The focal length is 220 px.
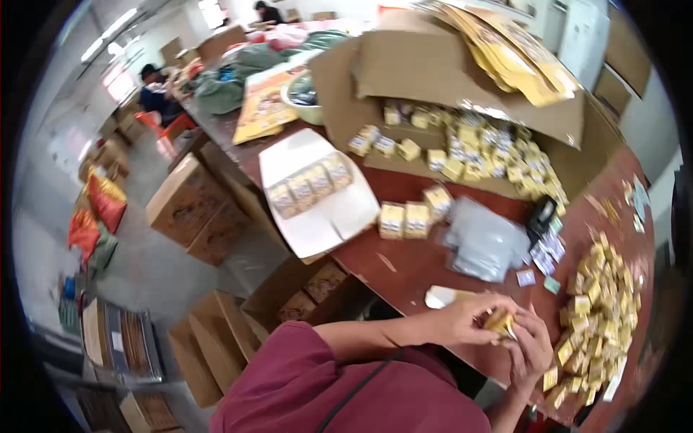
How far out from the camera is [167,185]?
863 mm

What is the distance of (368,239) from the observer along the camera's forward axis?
507mm

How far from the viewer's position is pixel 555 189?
0.431 m

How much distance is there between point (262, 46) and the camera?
818 mm

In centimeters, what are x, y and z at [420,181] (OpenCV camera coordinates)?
(18.0, -9.8, 54.8)

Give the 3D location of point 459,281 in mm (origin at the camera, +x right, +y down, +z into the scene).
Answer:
(238, 135, 431)

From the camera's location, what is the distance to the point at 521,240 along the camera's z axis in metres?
0.395

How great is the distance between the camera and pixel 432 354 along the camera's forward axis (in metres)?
0.388

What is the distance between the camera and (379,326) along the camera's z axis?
0.316 m

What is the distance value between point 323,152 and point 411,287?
395 mm

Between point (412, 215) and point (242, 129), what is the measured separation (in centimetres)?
71.3

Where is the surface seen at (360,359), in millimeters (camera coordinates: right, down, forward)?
(14, 213, 288)

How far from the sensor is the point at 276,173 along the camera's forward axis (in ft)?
1.795

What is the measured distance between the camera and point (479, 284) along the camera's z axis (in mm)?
422
